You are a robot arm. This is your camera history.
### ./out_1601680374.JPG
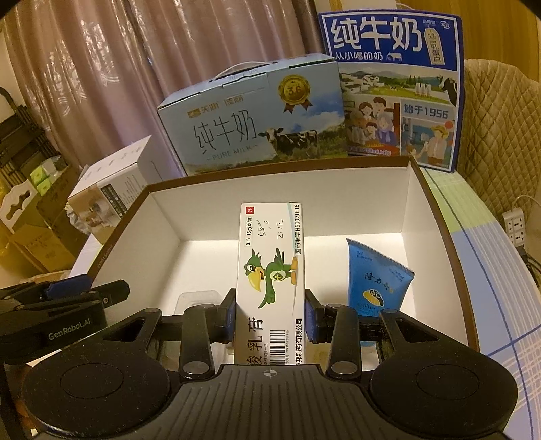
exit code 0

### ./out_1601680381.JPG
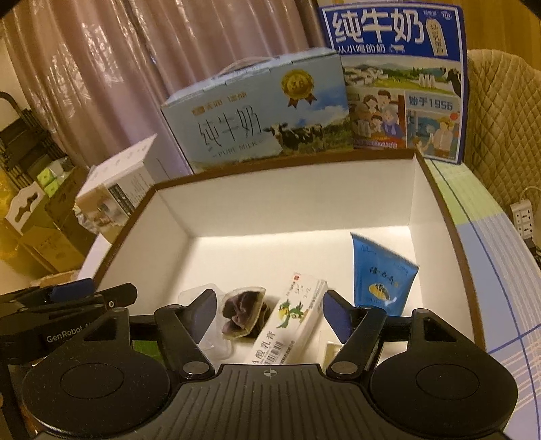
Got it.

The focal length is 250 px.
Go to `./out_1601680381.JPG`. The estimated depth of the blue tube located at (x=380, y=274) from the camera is one hundred fifty-one millimetres.
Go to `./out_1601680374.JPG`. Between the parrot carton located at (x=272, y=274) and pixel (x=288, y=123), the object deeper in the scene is pixel (x=288, y=123).
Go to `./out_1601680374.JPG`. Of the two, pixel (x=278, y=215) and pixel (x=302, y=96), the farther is pixel (x=302, y=96).
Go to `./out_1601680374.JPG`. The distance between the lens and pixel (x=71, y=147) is one thousand two hundred forty-one millimetres.
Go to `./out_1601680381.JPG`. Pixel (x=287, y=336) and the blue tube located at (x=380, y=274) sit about one hundred seventeen millimetres from each other.
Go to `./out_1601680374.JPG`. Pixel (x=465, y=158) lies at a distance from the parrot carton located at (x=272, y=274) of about five hundred forty-nine millimetres.
